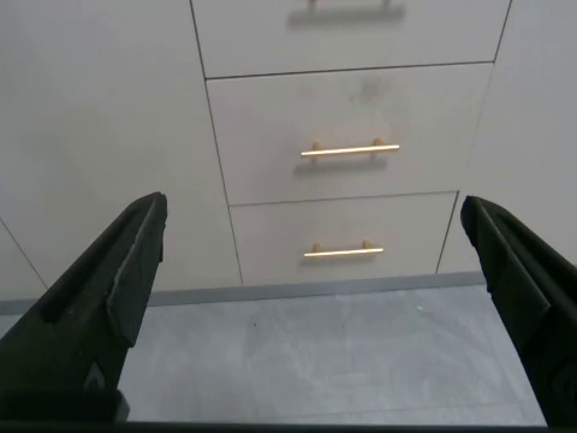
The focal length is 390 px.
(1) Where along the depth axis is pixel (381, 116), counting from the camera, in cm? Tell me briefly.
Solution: Approximately 62.8 centimetres.
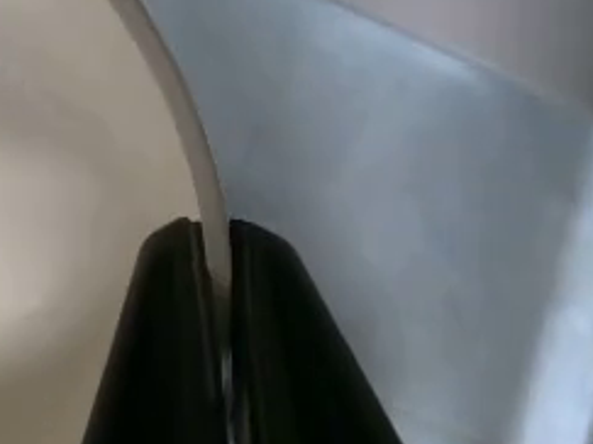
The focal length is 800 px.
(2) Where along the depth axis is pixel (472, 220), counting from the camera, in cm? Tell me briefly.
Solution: Approximately 67.0 centimetres.
